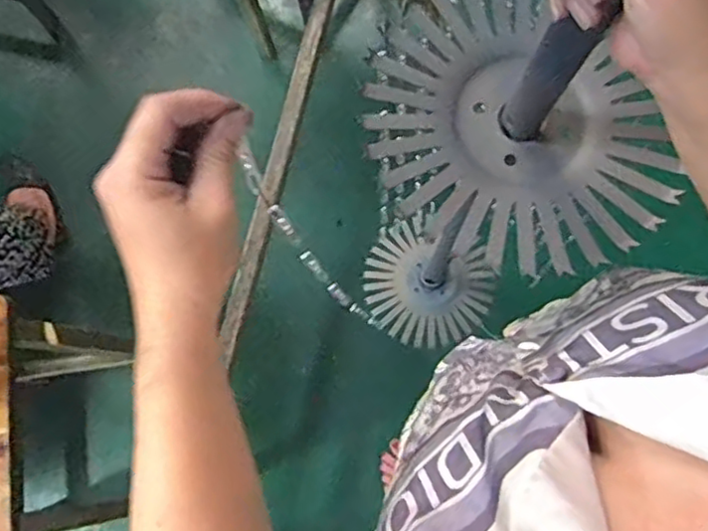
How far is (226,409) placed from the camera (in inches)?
14.49

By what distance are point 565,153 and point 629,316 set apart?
0.411 ft

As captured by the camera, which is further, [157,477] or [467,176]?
[467,176]

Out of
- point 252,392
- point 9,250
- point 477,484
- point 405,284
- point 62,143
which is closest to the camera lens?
point 477,484

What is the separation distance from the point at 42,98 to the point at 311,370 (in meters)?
1.001

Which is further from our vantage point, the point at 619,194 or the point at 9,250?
the point at 9,250

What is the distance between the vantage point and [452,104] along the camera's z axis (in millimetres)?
413

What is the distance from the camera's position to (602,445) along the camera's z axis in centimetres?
31.7

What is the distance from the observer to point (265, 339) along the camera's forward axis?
1345 mm

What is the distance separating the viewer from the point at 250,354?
133.1cm

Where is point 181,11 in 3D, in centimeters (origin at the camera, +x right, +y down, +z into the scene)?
(-48.6, -71.8, 190.7)

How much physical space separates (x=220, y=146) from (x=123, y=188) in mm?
55

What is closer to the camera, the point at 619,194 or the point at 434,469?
the point at 434,469

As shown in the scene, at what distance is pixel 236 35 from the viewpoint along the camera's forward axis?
1944 millimetres

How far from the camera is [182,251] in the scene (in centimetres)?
32.9

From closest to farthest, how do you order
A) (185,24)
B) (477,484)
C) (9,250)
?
(477,484)
(9,250)
(185,24)

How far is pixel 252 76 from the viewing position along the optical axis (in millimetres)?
2030

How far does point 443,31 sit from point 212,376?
25.6cm

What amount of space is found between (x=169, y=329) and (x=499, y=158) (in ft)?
0.733

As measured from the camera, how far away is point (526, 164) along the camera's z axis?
416mm

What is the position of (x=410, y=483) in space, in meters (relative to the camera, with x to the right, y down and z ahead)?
(0.029, 0.112, 0.341)

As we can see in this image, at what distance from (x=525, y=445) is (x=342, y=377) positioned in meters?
1.114

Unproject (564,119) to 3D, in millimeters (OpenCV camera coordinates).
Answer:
(134, -93, 418)
